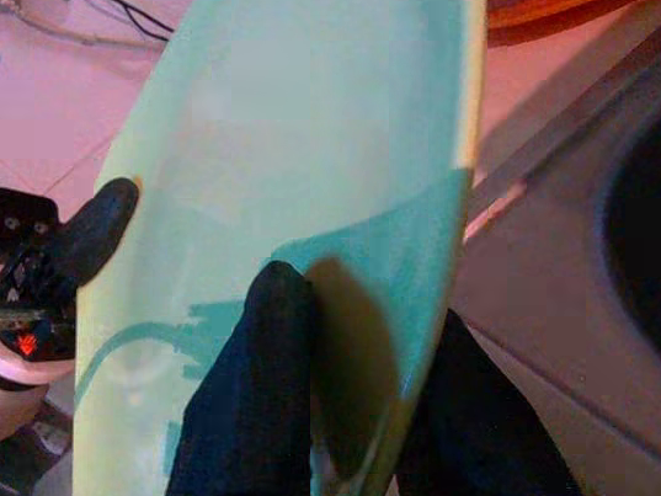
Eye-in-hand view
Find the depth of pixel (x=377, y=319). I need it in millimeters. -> 82 millimeters.
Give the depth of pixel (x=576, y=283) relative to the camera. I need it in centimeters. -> 16.4 centimeters.
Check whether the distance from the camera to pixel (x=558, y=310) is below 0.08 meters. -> No.
